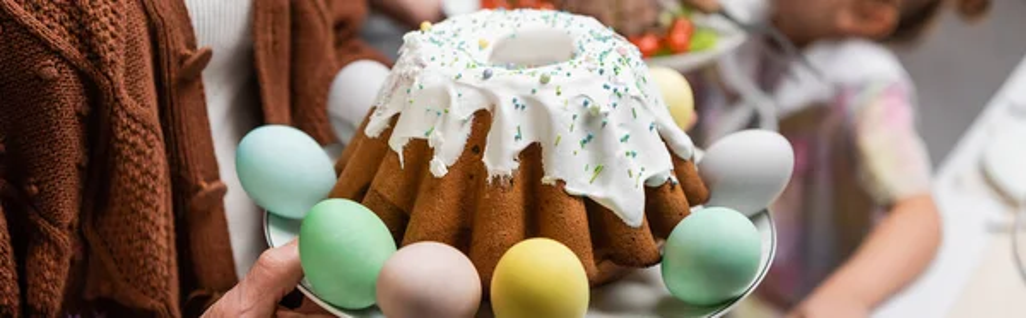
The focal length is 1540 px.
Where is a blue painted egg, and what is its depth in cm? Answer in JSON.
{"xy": [712, 257], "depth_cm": 77.6}
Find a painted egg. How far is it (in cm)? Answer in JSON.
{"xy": [344, 252], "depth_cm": 76.5}
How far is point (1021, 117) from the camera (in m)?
1.225
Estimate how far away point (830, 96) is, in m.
1.269
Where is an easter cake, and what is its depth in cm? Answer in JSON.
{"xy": [522, 144], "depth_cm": 79.7}
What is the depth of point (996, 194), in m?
1.119
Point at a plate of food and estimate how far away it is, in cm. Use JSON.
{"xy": [689, 40], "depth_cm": 124.2}
